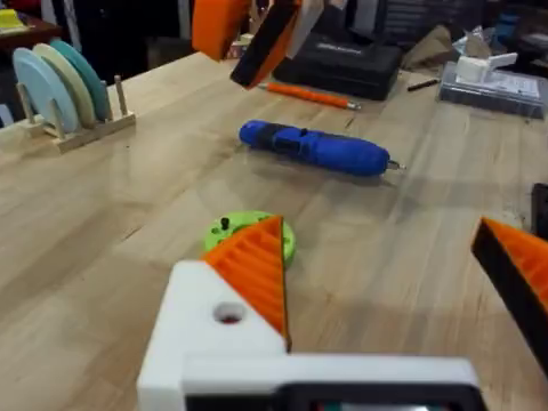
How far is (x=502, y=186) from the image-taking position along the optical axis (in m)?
0.549

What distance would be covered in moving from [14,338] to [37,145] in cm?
32.8

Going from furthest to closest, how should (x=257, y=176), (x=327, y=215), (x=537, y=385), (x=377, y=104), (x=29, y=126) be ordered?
1. (x=377, y=104)
2. (x=29, y=126)
3. (x=257, y=176)
4. (x=327, y=215)
5. (x=537, y=385)

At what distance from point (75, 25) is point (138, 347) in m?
2.915

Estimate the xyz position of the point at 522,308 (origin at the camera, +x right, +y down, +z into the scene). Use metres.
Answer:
(0.097, 0.040, 0.160)

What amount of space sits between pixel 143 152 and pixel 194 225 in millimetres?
179

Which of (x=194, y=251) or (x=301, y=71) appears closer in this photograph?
(x=194, y=251)

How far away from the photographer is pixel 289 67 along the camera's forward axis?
31.70 inches

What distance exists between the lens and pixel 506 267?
0.552ft

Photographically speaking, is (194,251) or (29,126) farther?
(29,126)

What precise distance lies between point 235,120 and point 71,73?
0.786 ft

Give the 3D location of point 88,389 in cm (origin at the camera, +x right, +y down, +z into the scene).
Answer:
(-13.1, 13.0, 29.6)

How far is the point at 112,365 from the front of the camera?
312 millimetres

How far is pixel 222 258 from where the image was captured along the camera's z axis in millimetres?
163

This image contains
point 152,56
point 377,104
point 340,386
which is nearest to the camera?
point 340,386

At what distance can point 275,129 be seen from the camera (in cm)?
57.1

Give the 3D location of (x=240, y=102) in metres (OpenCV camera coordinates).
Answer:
(-0.059, -0.181, 0.733)

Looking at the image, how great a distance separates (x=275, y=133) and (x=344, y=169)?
0.348 ft

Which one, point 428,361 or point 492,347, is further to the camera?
point 492,347

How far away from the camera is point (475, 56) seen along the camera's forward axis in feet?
2.828

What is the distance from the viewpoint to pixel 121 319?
34.6cm

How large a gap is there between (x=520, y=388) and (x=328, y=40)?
74.5 centimetres

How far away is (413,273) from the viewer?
0.408m
